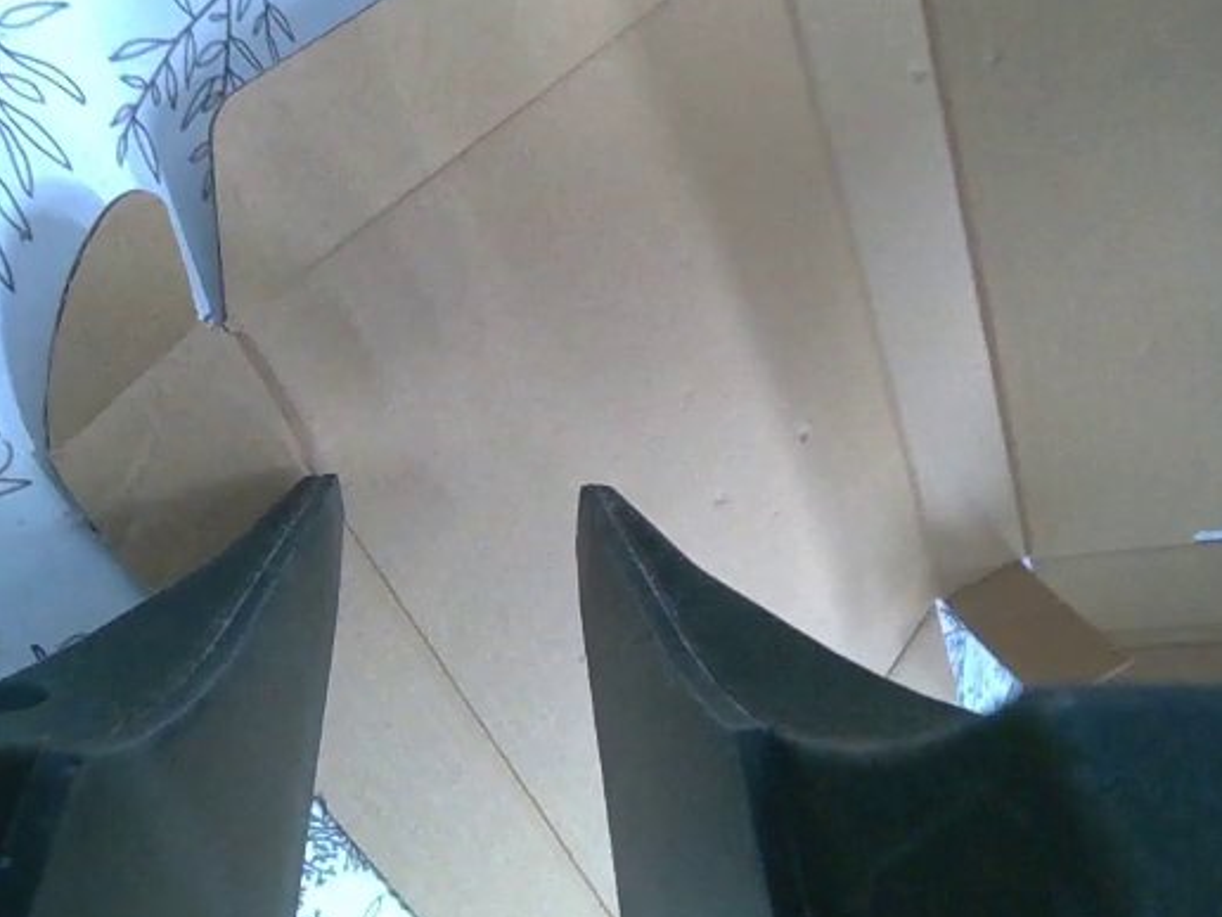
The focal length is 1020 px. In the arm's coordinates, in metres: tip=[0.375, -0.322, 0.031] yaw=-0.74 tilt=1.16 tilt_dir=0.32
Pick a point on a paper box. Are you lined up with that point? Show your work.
Paper box: at (886, 223)
Spot straight below the gripper: (382, 494)
Gap right in the picture: about 0.129 m
Gap up in the picture: about 0.058 m
Picture right, in the arm's axes = (cos(yaw), sin(yaw)) = (cos(-0.74), sin(-0.74)) = (0.738, -0.674)
Picture up, in the arm's axes = (-sin(yaw), cos(yaw)) = (0.674, 0.738)
Move = gap right * picture right + gap up * picture up = 0.129 * (0.738, -0.674) + 0.058 * (0.674, 0.738) = (0.134, -0.044) m
Target = tip + move = (0.375, -0.322) + (0.134, -0.044) = (0.509, -0.366) m
Length of the move = sqrt(0.134^2 + (-0.044)^2) = 0.141 m
Lined up (within 0.02 m)? 0.141 >= 0.02, so no
